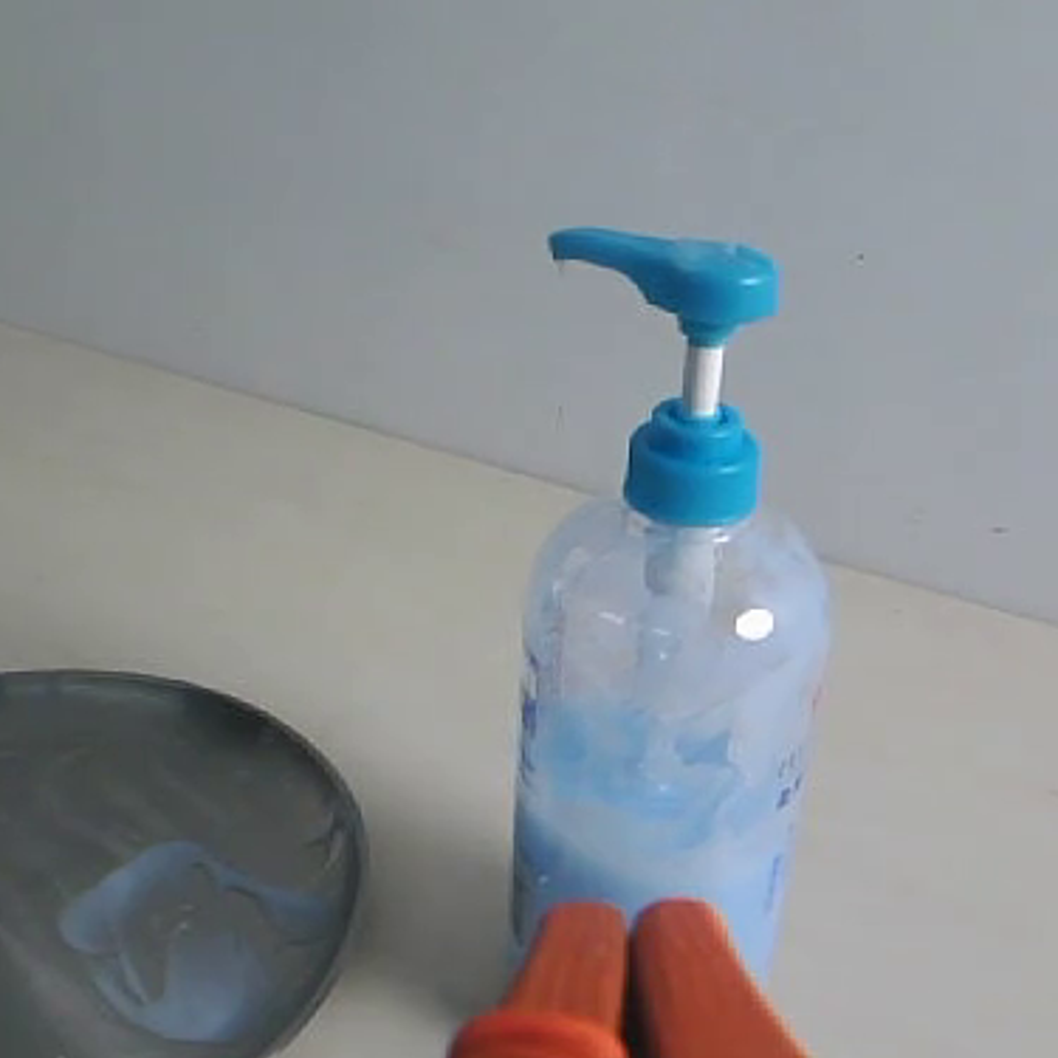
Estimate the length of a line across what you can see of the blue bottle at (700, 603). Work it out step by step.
Real span ≈ 8.3 cm
Endpoints: (527, 594), (829, 611)
Apparent span = √((829 - 527)² + (611 - 594)²) = 302 px
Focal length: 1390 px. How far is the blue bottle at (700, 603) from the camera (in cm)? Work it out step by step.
Depth = focal length · real span / apparent span = 1390 · 8.3 / 302 = 38.2 cm
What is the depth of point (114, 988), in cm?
47.0
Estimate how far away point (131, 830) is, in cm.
53.4
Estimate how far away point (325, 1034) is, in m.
0.46
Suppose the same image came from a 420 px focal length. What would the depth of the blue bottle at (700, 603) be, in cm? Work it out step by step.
Depth = focal length · real span / apparent span = 420 · 8.3 / 302 = 11.5 cm
